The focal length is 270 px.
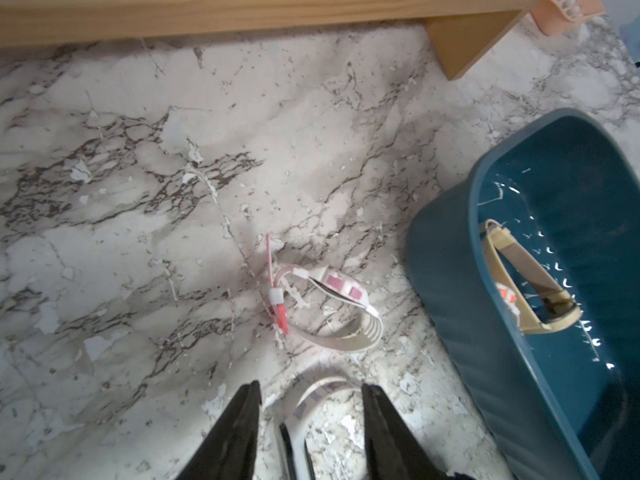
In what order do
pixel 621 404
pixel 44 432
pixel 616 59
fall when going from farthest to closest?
pixel 616 59
pixel 621 404
pixel 44 432

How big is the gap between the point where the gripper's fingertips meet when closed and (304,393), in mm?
59

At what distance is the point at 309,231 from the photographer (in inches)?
6.57

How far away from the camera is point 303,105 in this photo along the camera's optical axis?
0.183m

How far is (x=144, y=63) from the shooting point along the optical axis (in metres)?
0.150

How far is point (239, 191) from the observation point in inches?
6.13

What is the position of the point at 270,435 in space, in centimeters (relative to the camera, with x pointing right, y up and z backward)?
(-2.6, -9.4, -13.7)

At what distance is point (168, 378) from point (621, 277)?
12.38 inches

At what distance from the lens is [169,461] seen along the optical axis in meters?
0.119

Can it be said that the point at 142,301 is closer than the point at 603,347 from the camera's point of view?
Yes

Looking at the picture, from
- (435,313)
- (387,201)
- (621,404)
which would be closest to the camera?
(435,313)

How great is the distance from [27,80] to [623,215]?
0.374m

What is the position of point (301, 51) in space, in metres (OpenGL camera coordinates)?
(-0.013, 0.124, -0.192)

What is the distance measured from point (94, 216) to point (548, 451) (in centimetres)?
25.3

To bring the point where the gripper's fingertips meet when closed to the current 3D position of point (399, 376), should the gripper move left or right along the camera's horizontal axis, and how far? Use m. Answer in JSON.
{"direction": "right", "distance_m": 0.054}

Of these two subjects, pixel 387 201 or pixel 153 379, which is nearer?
pixel 153 379

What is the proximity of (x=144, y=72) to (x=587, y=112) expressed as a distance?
17.22 inches

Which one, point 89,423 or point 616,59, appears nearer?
point 89,423

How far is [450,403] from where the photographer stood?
0.589 ft

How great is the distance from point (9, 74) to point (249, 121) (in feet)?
0.378

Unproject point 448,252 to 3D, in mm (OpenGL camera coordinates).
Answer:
(66, -6, -142)

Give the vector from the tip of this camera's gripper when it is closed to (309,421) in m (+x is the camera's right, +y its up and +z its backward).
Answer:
(-0.002, -0.039, -0.049)

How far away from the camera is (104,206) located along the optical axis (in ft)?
0.425

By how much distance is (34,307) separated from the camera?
0.112m

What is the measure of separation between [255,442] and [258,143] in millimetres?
144

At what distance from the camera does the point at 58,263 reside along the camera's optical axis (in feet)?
0.388

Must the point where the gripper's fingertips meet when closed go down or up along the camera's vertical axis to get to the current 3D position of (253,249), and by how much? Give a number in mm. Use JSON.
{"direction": "up", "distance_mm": 47}
